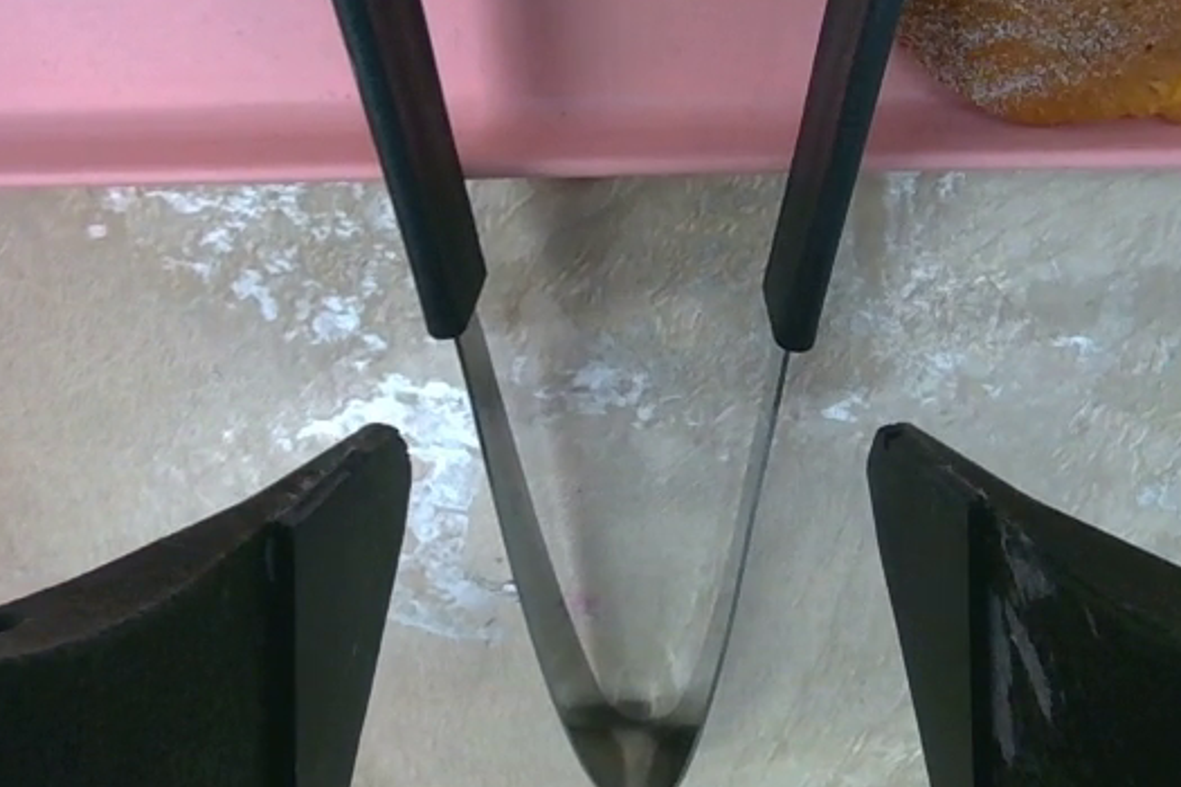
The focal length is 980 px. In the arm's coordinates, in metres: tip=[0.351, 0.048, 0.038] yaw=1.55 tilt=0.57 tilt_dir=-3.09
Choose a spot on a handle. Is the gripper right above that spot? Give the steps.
Handle: pixel (408, 100)
Spot straight below the gripper: (646, 380)
Error right in the image ~ -0.024 m
Error up in the image ~ 0.053 m
Image right, in the arm's axes = (cos(yaw), sin(yaw)) = (cos(1.55), sin(1.55)) = (0.021, 1.000)
Image up, in the arm's axes = (-sin(yaw), cos(yaw)) = (-1.000, 0.021)
Move = error right * image right + error up * image up = -0.024 * (0.021, 1.000) + 0.053 * (-1.000, 0.021) = (-0.054, -0.023) m
New position = tip + move = (0.351, 0.048) + (-0.054, -0.023) = (0.297, 0.025) m
Length of the move = sqrt((-0.054)**2 + (-0.023)**2) = 0.059 m
Lined up (within 0.02 m)? 0.059 >= 0.02, so no
